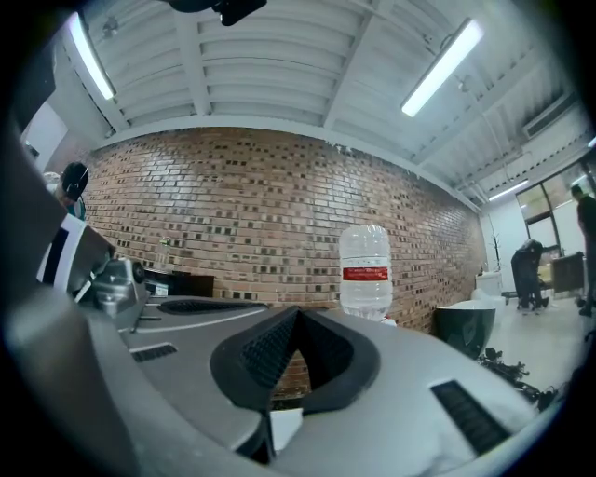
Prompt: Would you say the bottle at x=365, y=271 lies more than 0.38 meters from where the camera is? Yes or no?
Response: Yes.

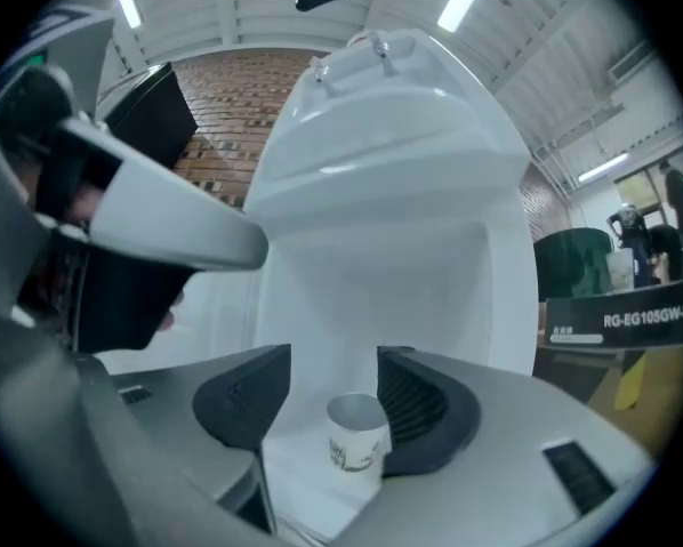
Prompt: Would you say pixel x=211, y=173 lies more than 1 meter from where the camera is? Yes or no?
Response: No.

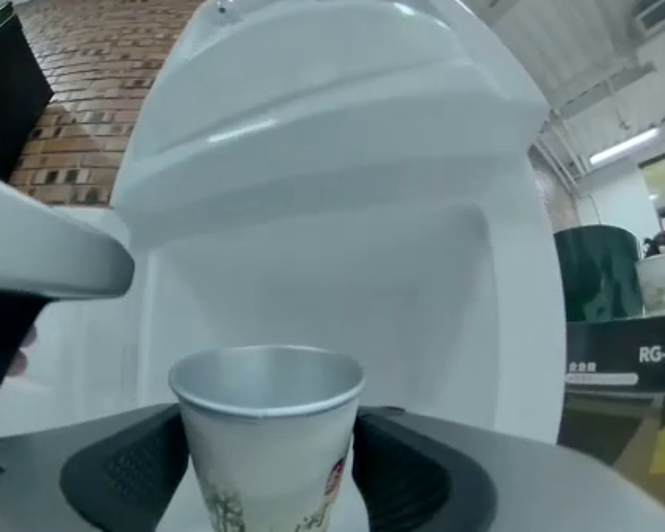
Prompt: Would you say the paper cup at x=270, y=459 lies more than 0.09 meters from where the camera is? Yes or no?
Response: No.

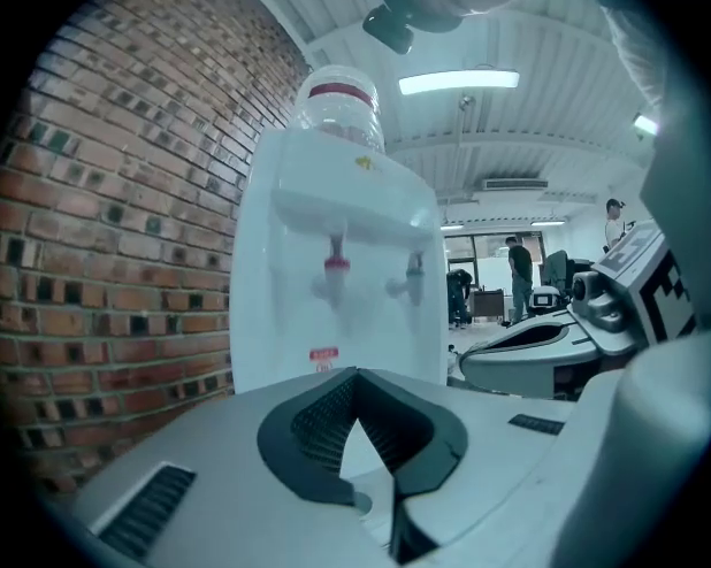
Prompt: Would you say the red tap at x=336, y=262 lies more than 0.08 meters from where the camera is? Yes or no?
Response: Yes.

